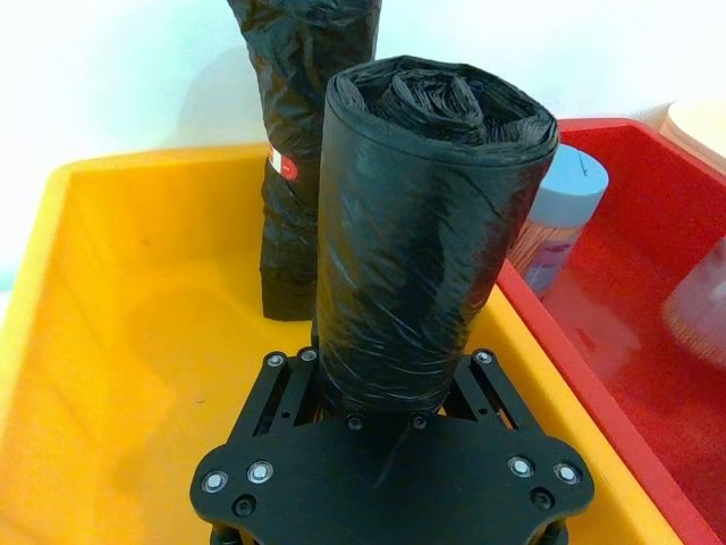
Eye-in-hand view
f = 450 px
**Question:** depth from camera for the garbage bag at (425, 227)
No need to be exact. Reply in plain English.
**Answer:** The camera is separated from the garbage bag at (425, 227) by 8 cm.

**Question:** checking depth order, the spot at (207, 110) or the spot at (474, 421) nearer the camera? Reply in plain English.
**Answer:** Between the spot at (207, 110) and the spot at (474, 421), the lens is nearest to the spot at (474, 421).

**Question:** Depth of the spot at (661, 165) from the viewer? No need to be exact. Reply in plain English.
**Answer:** Looking through the camera, the spot at (661, 165) is about 29 cm away.

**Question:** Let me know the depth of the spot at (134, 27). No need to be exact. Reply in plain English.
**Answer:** Relative to the camera, the spot at (134, 27) sits at a depth of 20 cm.

